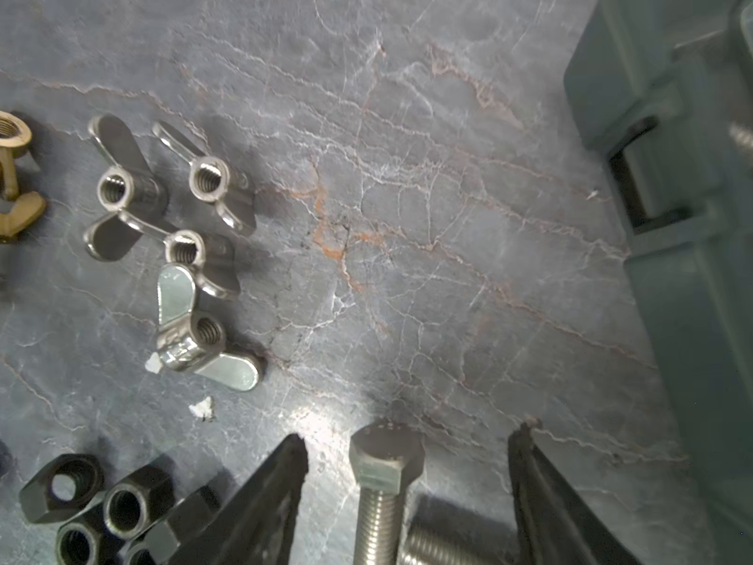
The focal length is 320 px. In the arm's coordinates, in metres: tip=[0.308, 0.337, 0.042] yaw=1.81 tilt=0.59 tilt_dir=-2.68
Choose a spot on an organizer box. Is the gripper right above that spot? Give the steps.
Organizer box: pixel (722, 318)
Spot straight below the gripper: (402, 450)
Gap right in the image ≈ 0.083 m
Gap up in the image ≈ 0.038 m
Image right, in the arm's axes = (cos(yaw), sin(yaw)) = (cos(1.81), sin(1.81)) = (-0.237, 0.972)
Image up, in the arm's axes = (-sin(yaw), cos(yaw)) = (-0.972, -0.237)
Move = gap right * image right + gap up * image up = 0.083 * (-0.237, 0.972) + 0.038 * (-0.972, -0.237) = (-0.057, 0.072) m
Goal = tip + move = (0.308, 0.337) + (-0.057, 0.072) = (0.251, 0.409) m
Length of the move = sqrt((-0.057)^2 + 0.072^2) = 0.092 m
Lined up (within 0.02 m)? 0.092 >= 0.02, so no
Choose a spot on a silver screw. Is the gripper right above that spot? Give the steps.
Silver screw: pixel (387, 469)
Spot straight below the gripper: (402, 450)
Gap right in the image ≈ -0.004 m
Gap up in the image ≈ -0.004 m
Image right, in the arm's axes = (cos(yaw), sin(yaw)) = (cos(1.81), sin(1.81)) = (-0.237, 0.972)
Image up, in the arm's axes = (-sin(yaw), cos(yaw)) = (-0.972, -0.237)
Move = gap right * image right + gap up * image up = -0.004 * (-0.237, 0.972) + (-0.004) * (-0.972, -0.237) = (0.005, -0.003) m
Goal = tip + move = (0.308, 0.337) + (0.005, -0.003) = (0.313, 0.334) m
Length of the move = sqrt(0.005^2 + (-0.003)^2) = 0.006 m
Lined up (within 0.02 m)? 0.006 < 0.02, so yes
